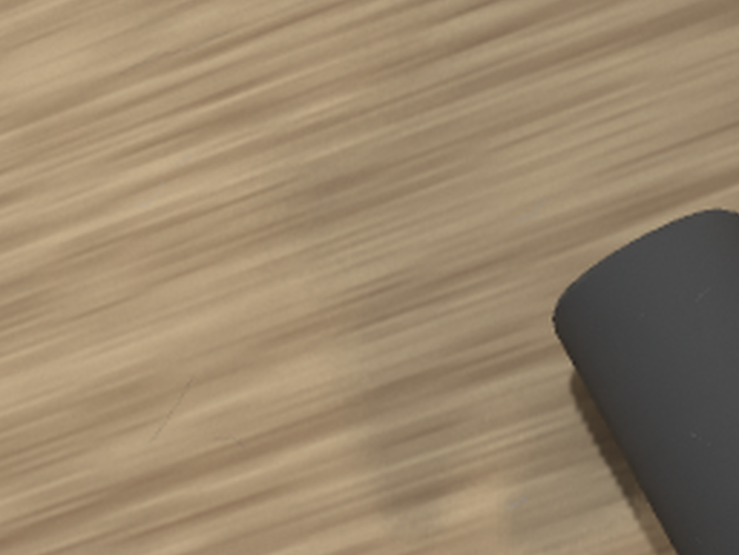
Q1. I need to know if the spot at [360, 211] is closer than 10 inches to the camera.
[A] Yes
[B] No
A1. A

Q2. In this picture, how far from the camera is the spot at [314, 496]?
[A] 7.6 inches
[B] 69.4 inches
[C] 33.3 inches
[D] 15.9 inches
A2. A

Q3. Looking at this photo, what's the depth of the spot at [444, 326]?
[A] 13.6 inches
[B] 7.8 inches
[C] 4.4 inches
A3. B

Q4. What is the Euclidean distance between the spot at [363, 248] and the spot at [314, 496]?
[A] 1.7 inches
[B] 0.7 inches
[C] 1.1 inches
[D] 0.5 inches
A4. A

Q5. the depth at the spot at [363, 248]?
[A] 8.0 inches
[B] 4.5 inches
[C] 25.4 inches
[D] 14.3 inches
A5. A

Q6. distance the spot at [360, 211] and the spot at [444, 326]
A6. 1.0 inches.

